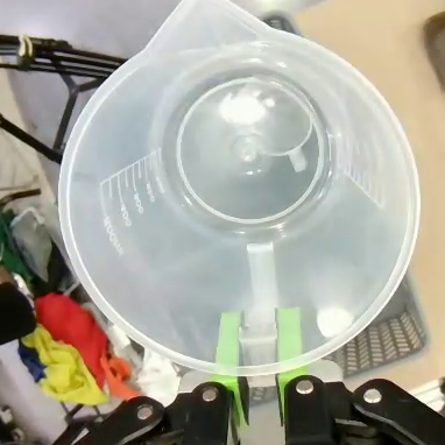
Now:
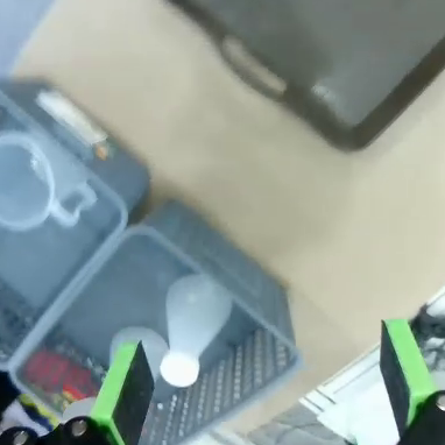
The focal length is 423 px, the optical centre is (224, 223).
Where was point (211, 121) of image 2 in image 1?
[415, 145]
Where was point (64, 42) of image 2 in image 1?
[328, 33]
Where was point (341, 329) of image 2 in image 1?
[433, 350]
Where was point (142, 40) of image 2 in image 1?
[390, 63]
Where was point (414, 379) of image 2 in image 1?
on the gripper
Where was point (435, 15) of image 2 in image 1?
out of view
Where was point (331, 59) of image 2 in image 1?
out of view
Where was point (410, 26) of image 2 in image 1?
out of view
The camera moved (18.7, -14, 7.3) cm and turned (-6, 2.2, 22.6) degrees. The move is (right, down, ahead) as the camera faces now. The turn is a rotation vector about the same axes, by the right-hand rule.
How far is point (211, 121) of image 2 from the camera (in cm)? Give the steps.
In image 1: (415, 145)
Lens distortion: too large to triangulate
Depth by eye ≈ 45.8 cm
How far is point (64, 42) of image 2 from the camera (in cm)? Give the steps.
In image 1: (328, 33)
Lens distortion: too large to triangulate
Depth by eye ≈ 43.8 cm
